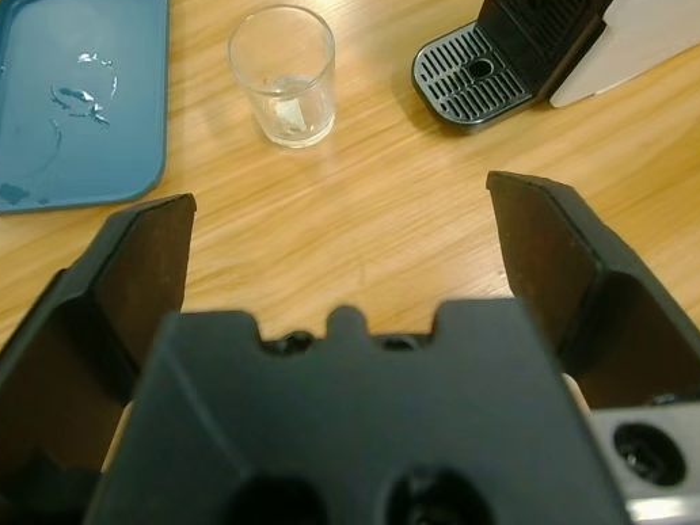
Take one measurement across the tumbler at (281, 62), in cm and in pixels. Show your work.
Actual size ≈ 10.1 cm
Edges: (280, 4), (283, 145)
Size in the image = √((283 − 280)² + (145 − 4)²) = 141 px
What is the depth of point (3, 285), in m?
0.31
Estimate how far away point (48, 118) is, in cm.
35.3
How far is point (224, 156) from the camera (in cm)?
34.0
